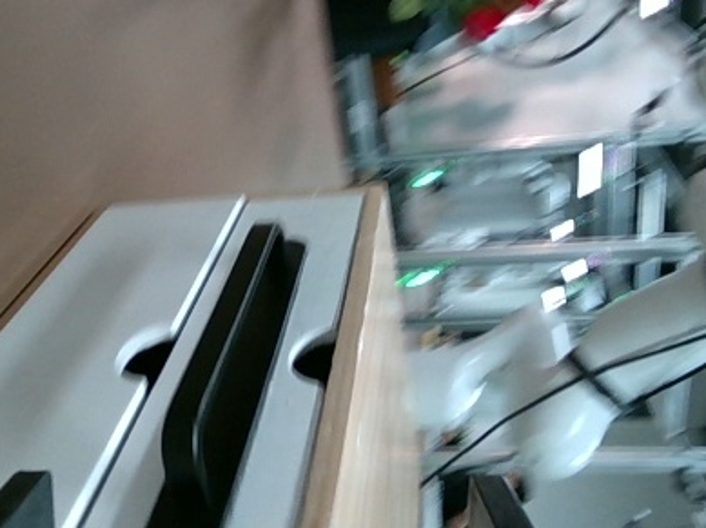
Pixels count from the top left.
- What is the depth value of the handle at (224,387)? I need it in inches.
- 11.0 inches
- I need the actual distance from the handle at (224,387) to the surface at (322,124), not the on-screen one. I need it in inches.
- 45.4 inches
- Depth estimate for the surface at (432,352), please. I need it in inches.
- 41.1 inches
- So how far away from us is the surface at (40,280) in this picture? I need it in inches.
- 16.5 inches
